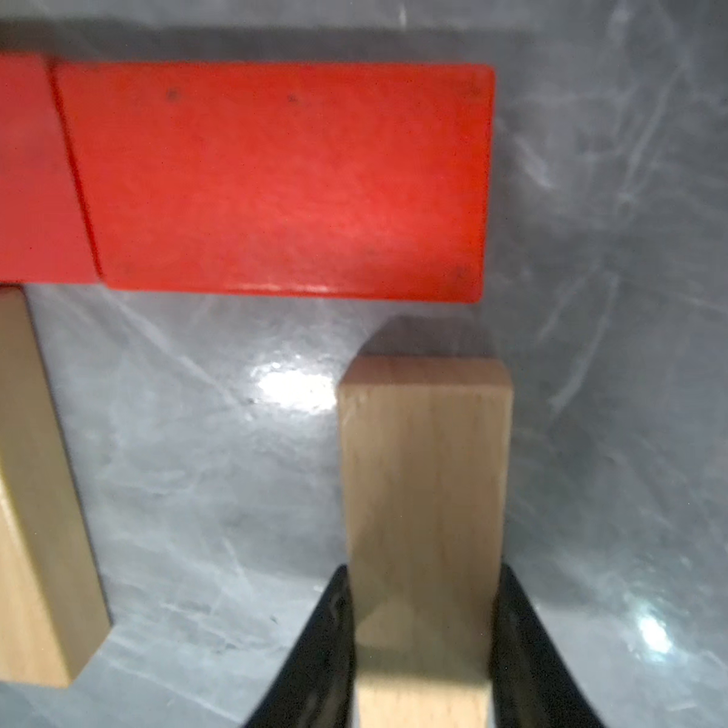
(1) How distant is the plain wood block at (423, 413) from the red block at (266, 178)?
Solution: Around 4.1 centimeters.
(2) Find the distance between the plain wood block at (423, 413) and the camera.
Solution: Its depth is about 6.7 centimeters.
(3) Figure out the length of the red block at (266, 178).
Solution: About 5.9 centimeters.
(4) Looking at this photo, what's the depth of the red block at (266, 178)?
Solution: 5.8 centimeters.
